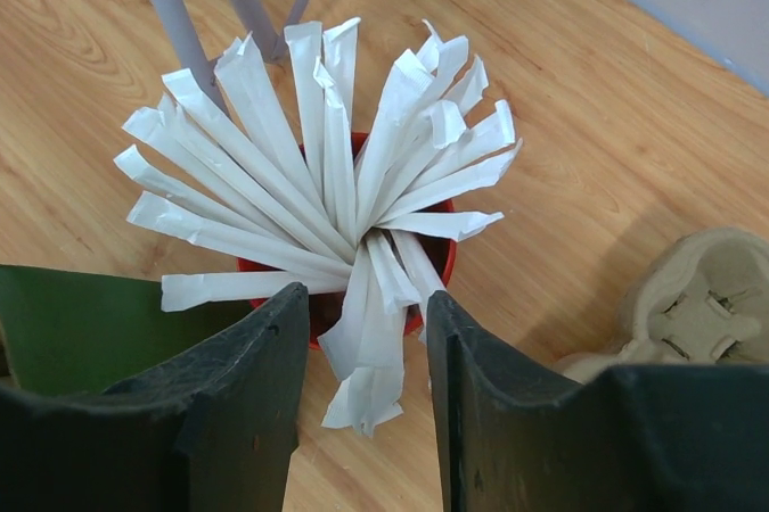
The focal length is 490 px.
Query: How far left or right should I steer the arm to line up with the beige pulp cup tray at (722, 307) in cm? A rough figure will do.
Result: Right by 23 cm
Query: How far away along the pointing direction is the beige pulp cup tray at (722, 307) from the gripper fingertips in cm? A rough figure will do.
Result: 9 cm
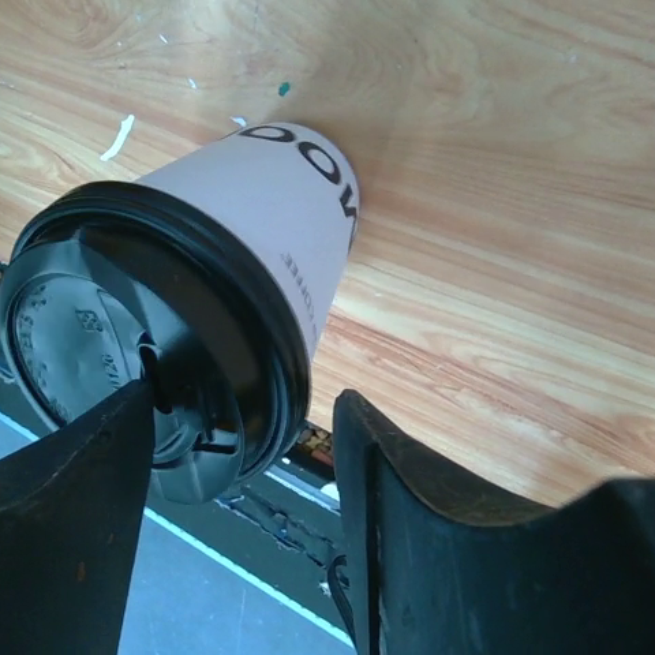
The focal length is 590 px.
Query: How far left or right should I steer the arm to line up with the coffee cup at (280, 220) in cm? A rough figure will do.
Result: Right by 1 cm
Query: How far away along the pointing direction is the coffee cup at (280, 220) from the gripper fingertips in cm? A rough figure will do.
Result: 4 cm
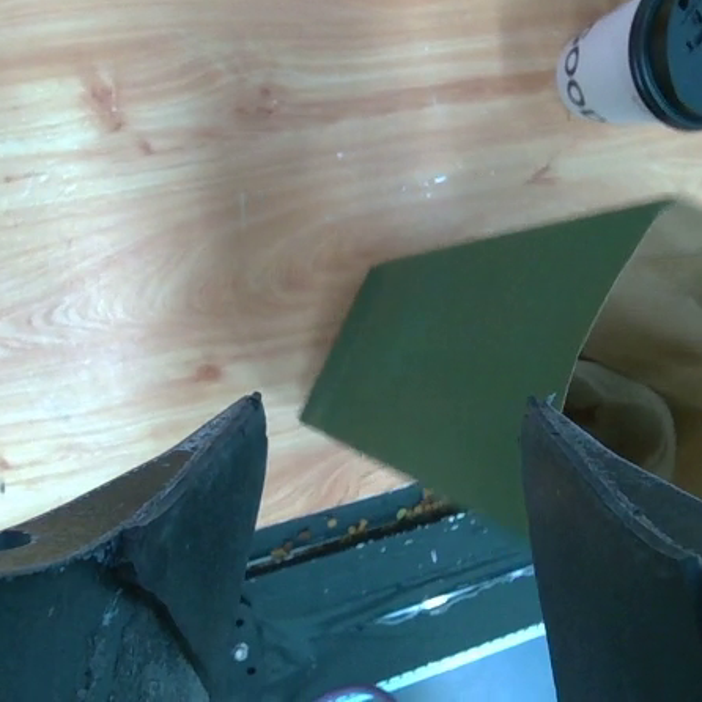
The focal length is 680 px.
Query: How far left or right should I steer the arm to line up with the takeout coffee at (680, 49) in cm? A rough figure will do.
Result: Right by 15 cm
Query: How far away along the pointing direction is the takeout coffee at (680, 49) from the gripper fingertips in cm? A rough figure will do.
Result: 26 cm
